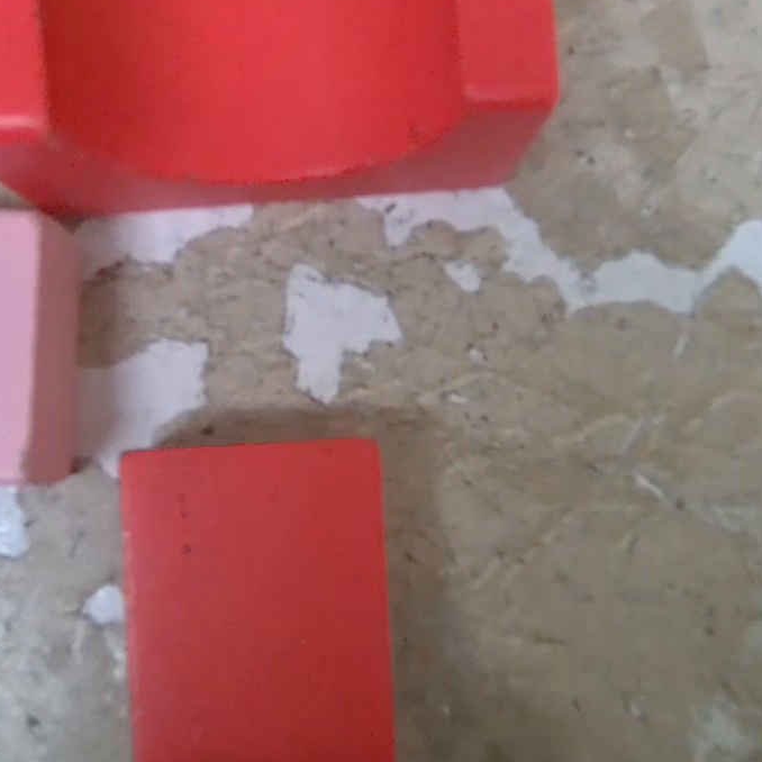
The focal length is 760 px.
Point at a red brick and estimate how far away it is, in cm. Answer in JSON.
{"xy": [268, 724], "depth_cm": 8.5}
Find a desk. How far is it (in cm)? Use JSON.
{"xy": [751, 538], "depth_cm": 10.5}
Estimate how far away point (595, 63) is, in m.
0.106
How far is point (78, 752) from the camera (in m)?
0.098
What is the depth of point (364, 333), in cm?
10.3
